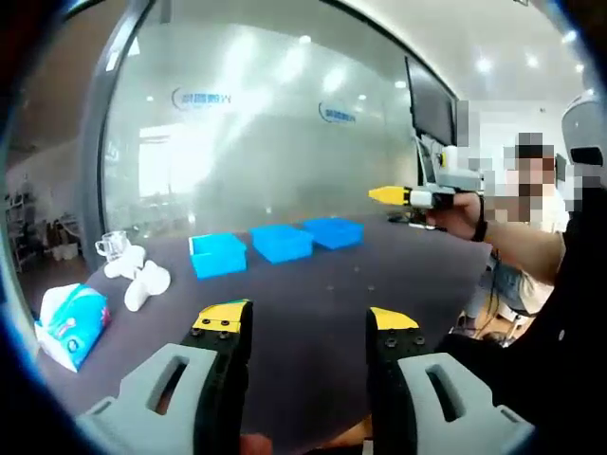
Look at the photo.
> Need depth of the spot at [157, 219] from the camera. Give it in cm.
It's 55.7 cm away.
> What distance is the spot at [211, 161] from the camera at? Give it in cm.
Looks like 63.7 cm.
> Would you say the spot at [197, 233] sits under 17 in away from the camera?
Nope.
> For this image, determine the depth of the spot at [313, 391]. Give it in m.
Depth: 0.130 m.
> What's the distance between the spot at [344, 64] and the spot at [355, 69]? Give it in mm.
Somewhere around 84 mm.
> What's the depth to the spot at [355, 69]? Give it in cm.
The spot at [355, 69] sits about 92.9 cm away.
